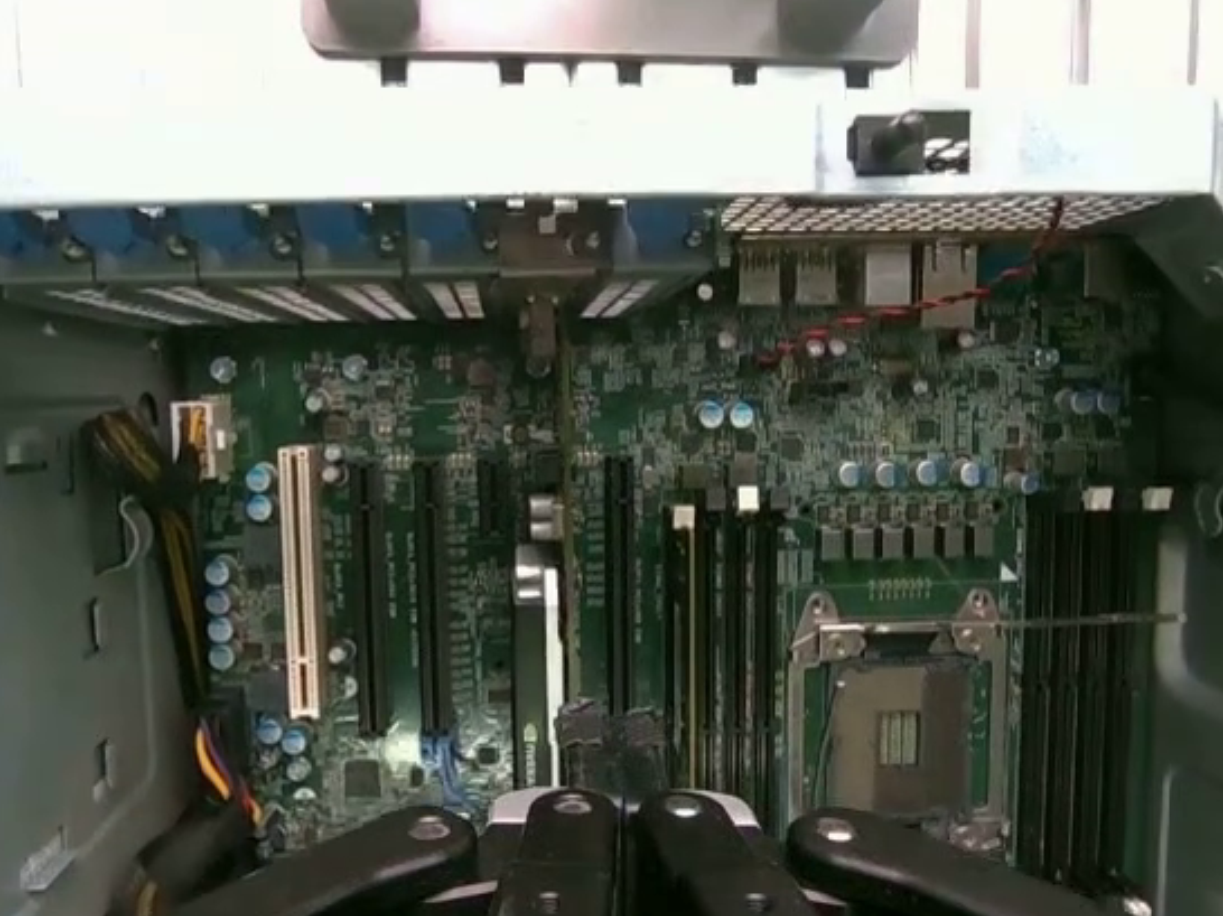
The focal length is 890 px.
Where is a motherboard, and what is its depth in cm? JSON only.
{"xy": [722, 513], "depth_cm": 27.9}
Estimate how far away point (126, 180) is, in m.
0.131
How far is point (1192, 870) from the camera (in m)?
0.291
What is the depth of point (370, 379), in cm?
28.3
